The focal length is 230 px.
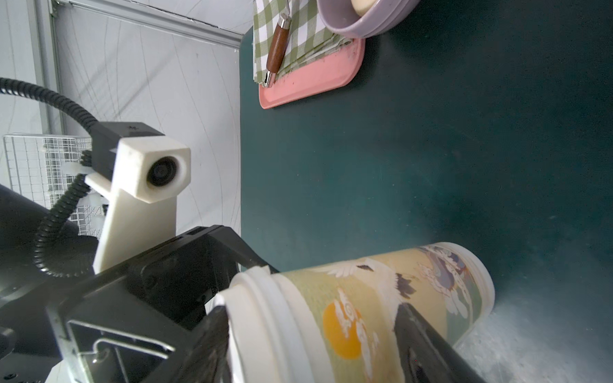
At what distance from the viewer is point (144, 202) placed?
0.451 ft

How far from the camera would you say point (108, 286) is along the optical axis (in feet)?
0.386

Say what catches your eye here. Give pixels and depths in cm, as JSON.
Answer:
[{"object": "pink tray", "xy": [313, 86], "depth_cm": 34.5}, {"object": "lilac bowl", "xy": [364, 22], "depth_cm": 19.6}, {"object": "green checked cloth", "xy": [303, 32], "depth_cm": 35.7}]

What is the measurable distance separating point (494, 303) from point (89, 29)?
0.805 metres

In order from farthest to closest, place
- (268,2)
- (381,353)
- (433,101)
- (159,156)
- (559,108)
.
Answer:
(268,2) → (433,101) → (559,108) → (159,156) → (381,353)

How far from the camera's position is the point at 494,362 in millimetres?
172

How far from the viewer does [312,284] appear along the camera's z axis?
4.03 inches

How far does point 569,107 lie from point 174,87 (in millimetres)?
704

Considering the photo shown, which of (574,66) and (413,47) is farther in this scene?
(413,47)

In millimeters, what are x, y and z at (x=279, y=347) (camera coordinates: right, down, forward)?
(-9, 50, 80)

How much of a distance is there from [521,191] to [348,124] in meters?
0.181

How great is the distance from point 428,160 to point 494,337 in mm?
134

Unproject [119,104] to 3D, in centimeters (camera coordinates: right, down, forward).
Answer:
(-44.2, -19.4, 53.9)

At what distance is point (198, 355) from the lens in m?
0.074

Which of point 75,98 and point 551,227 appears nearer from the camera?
point 551,227

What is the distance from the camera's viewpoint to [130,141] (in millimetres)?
122

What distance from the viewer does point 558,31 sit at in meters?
0.142

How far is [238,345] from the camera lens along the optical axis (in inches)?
3.19
